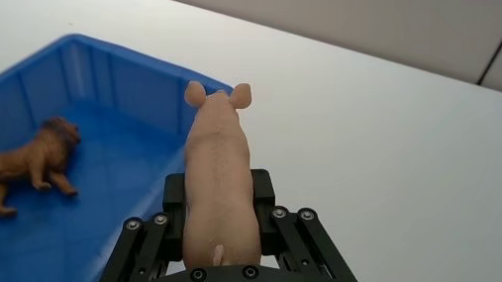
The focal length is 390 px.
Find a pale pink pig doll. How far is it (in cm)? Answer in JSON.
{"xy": [222, 226], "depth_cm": 13.9}
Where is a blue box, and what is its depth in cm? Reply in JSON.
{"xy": [28, 267], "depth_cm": 26.1}
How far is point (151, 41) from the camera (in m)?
0.510
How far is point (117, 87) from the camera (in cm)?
37.4
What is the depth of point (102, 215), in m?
0.298
